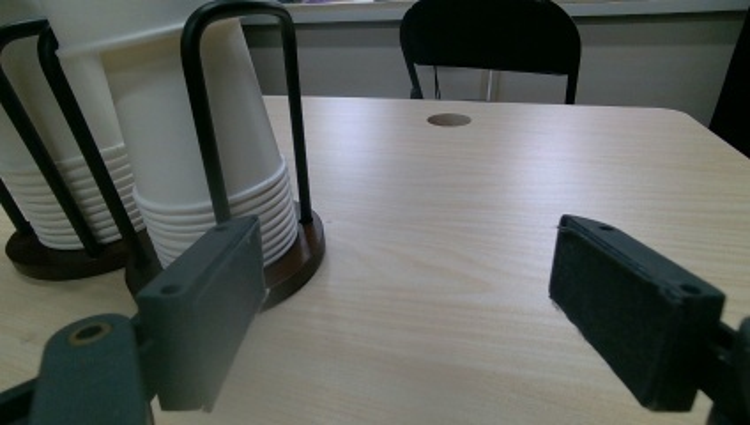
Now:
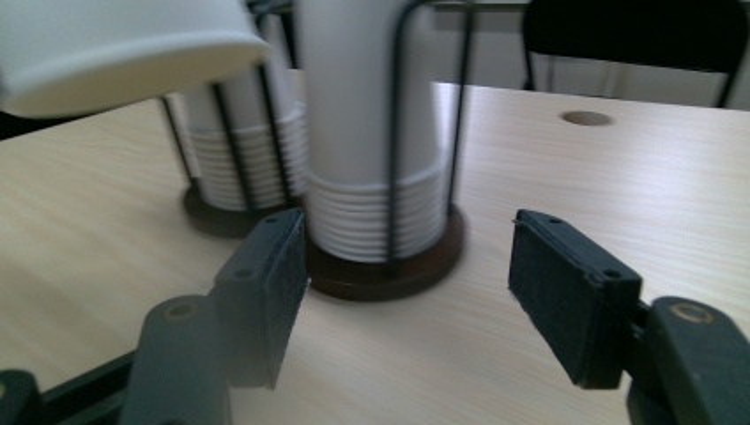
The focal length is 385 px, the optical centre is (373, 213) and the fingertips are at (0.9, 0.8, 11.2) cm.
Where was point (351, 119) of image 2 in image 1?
[167, 137]
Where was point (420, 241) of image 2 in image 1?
[272, 253]
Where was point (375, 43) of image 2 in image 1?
[177, 59]
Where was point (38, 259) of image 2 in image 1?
out of view
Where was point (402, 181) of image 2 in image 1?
[238, 195]
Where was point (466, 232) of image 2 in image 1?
[325, 238]
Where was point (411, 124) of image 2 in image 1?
[235, 137]
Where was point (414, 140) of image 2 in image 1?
[241, 152]
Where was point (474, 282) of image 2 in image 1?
[333, 285]
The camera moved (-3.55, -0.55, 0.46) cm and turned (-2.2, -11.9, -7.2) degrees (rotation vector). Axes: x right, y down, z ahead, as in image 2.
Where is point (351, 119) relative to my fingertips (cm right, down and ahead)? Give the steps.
In image 1: (167, 137)
Lens distortion: small
With the camera's turn undone = (167, 137) rotated by (2.2, 11.9, 7.2) degrees = (270, 109)
Parallax in x = 270 - 351 = -81 px
Pixels from centre = 270 - 373 = -103 px
Depth = (focal length * move right - pixels from centre * move ahead) / parallax = (385 * (-3.55) - (-103) * 0.46) / (-81) = (-1366.75 - (-47.38)) / (-81) = -1319.37 / (-81) = 16.3 cm
Right of the camera = (x - centre x) * depth / focal length = (351 - 373) * 16.3 / 385 = -0.9 cm
Down from the camera = (y - centre y) * depth / focal length = (119 - 213) * 16.3 / 385 = -4.0 cm
From the fingertips = (right, down, depth) - fingertips = (-0.9, -4.0, 16.3) - (0.9, 0.8, 11.2) = (-1.8, -4.8, 5.1) cm
Between the fingers? no
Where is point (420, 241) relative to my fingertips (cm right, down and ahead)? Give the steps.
In image 1: (272, 253)
Lens distortion: small
With the camera's turn undone = (272, 253) rotated by (2.2, 11.9, 7.2) degrees = (351, 229)
Parallax in x = 351 - 420 = -69 px
Pixels from centre = 351 - 373 = -22 px
Depth = (focal length * move right - pixels from centre * move ahead) / parallax = (385 * (-3.55) - (-22) * 0.46) / (-69) = (-1366.75 - (-10.12)) / (-69) = -1356.63 / (-69) = 19.7 cm
Right of the camera = (x - centre x) * depth / focal length = (420 - 373) * 19.7 / 385 = 2.4 cm
Down from the camera = (y - centre y) * depth / focal length = (241 - 213) * 19.7 / 385 = 1.4 cm
From the fingertips = (right, down, depth) - fingertips = (2.4, 1.4, 19.7) - (0.9, 0.8, 11.2) = (1.5, 0.6, 8.5) cm
Between the fingers? no
